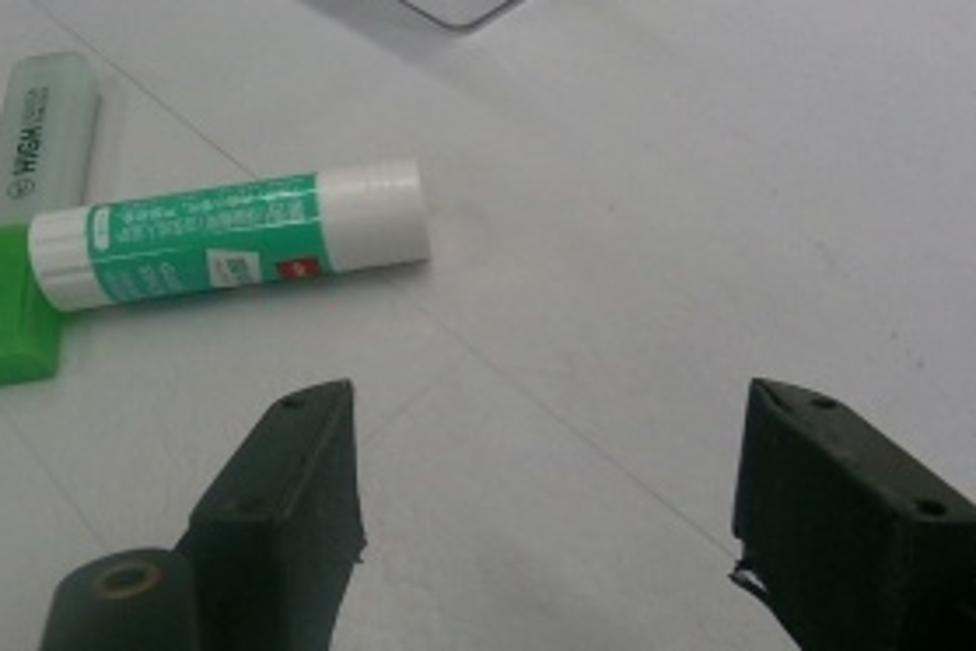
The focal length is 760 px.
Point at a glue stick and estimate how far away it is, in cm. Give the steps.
Position in the image: (330, 222)
Opposite edges: (32, 265), (423, 208)
Size in pixels = sqrt((423 - 32)^2 + (265 - 208)^2) = 395 px
Physical size ≈ 9.5 cm
Depth = focal length * physical size / size in pixels = 760 * 9.5 / 395 = 18.3 cm
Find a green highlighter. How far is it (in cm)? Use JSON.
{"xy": [5, 320], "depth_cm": 18.2}
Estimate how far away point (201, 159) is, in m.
0.231
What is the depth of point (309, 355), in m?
0.191
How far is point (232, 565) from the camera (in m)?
0.070
